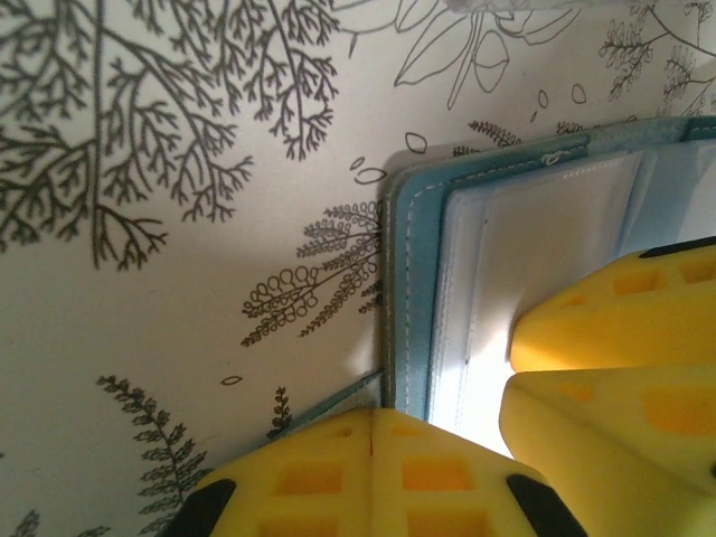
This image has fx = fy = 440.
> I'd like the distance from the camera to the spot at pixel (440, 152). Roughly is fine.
8 cm
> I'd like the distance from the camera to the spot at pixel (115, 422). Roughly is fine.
6 cm
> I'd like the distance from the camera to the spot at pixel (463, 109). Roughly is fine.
8 cm
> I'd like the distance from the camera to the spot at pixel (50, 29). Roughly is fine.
4 cm
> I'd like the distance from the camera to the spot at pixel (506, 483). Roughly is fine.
6 cm
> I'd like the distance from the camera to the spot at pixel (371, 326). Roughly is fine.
8 cm
